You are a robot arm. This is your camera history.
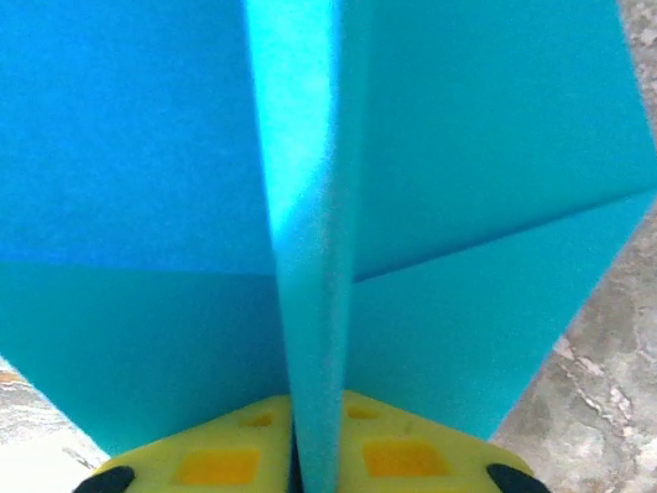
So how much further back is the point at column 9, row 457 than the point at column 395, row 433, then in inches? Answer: 1.3in behind.
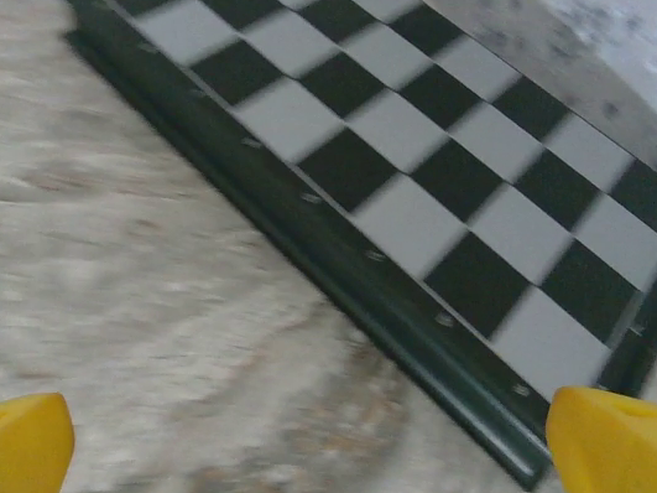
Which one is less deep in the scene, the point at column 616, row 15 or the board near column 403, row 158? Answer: The board near column 403, row 158 is closer to the camera.
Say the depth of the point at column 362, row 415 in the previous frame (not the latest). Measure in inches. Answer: 3.2in or so.
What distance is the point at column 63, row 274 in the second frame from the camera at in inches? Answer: Maybe 8.7in.
